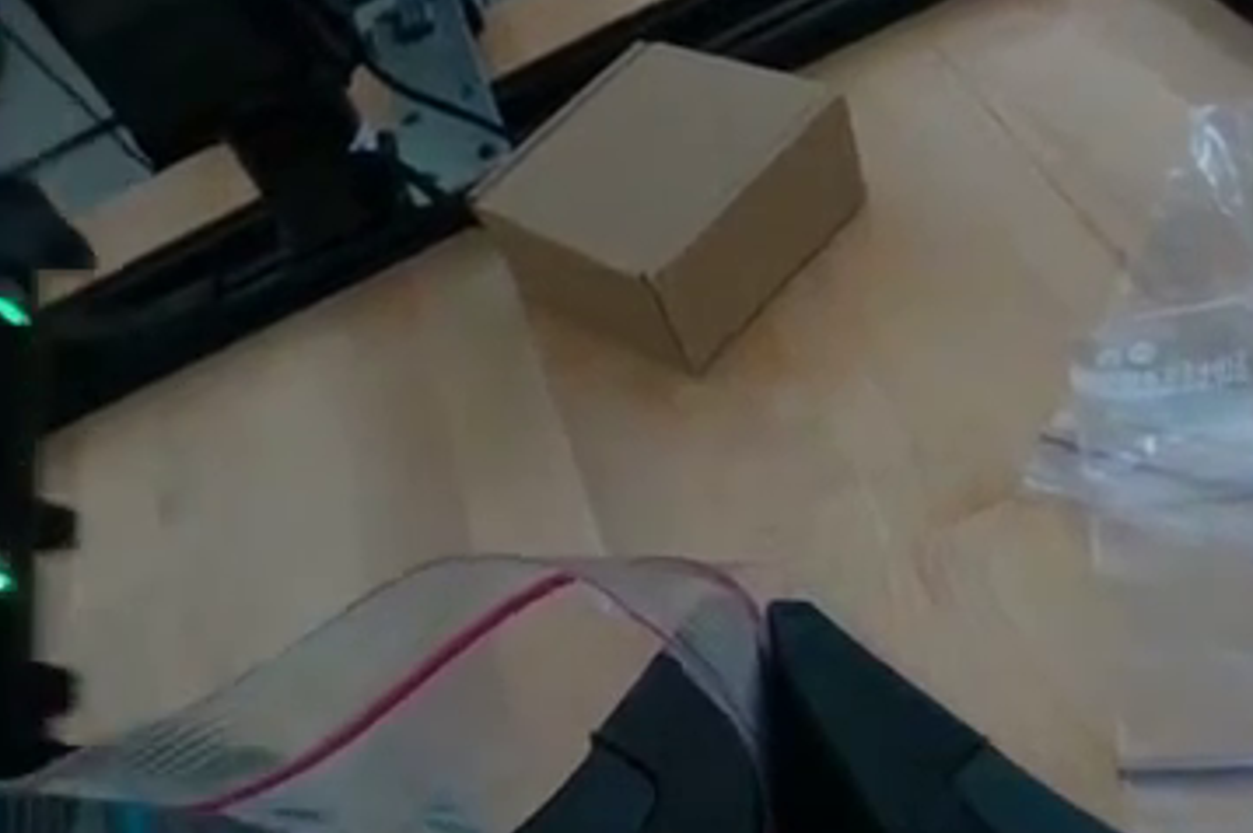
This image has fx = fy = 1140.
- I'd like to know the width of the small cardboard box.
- 122 mm.
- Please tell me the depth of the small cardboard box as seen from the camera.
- 402 mm.
